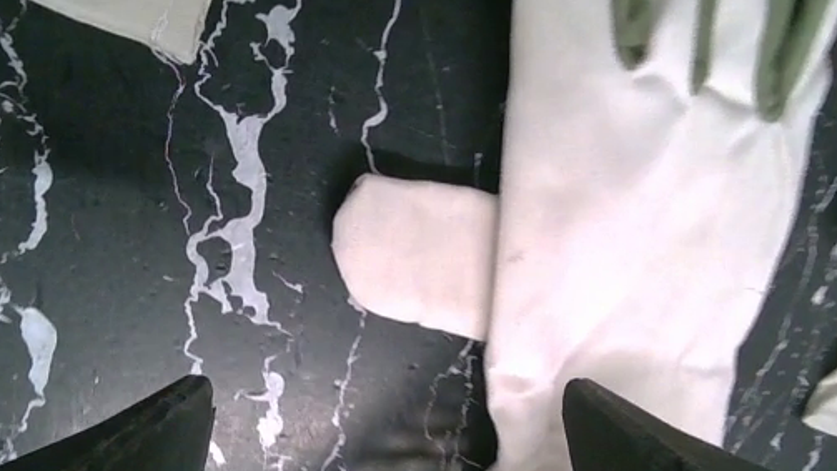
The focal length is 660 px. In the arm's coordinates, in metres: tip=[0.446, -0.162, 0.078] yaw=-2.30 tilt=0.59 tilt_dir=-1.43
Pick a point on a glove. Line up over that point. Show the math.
Glove: at (678, 24)
Where the gripper would land: (307, 289)
Error right in the image: about 0.112 m
Error up in the image: about 0.076 m
Image right, in the arm's axes = (cos(yaw), sin(yaw)) = (cos(-2.30), sin(-2.30)) = (-0.666, -0.746)
Image up, in the arm's axes = (-sin(yaw), cos(yaw)) = (0.746, -0.666)
Move = error right * image right + error up * image up = 0.112 * (-0.666, -0.746) + 0.076 * (0.746, -0.666) = (-0.018, -0.134) m
Target = tip + move = (0.446, -0.162) + (-0.018, -0.134) = (0.428, -0.296) m
Length of the move = sqrt((-0.018)^2 + (-0.134)^2) = 0.135 m
Lined up before the move (within 0.02 m)? 0.135 >= 0.02, so no
